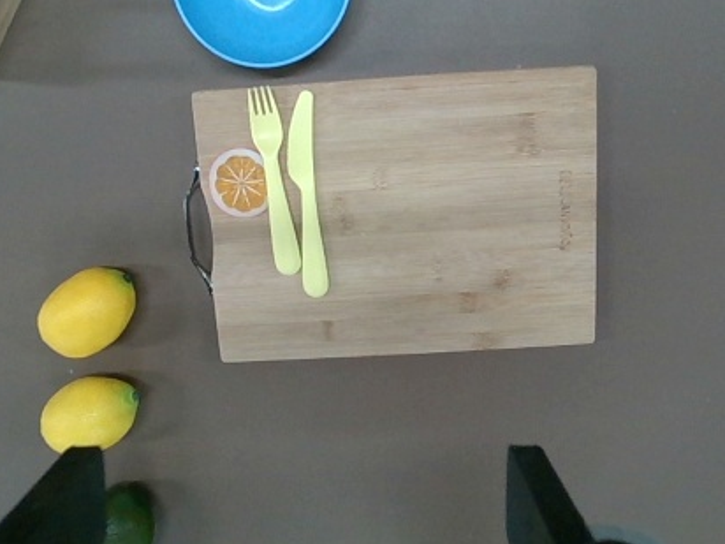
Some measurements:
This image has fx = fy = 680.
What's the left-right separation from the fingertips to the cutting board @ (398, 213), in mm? About 49 mm right, I think.
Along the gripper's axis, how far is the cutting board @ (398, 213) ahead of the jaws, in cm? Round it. About 41 cm along the axis.
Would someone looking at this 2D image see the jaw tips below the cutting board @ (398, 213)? Yes.
